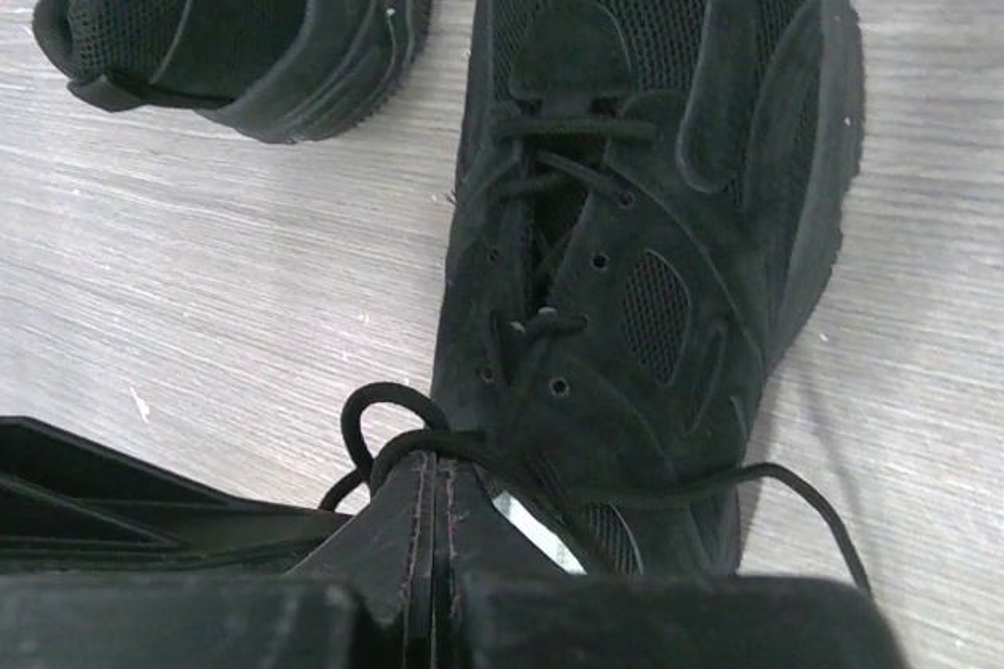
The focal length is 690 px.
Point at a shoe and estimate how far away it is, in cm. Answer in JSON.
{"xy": [284, 67], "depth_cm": 21.9}
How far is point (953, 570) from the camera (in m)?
0.208
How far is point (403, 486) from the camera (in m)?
0.118
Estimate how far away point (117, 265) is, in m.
0.386
